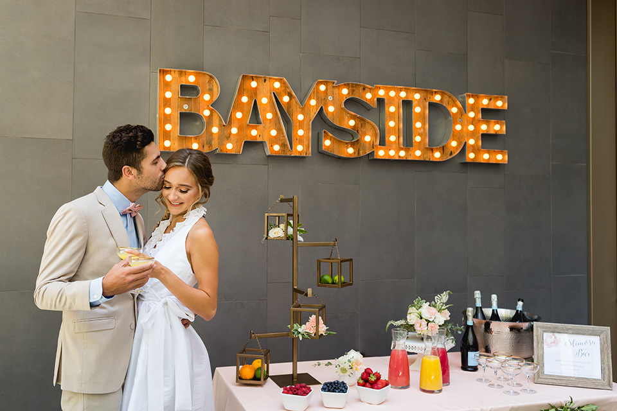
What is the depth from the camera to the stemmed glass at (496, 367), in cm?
199.2
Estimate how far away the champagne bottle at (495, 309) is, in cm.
236.1
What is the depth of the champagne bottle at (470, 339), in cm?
222.9
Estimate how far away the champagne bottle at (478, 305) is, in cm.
235.5
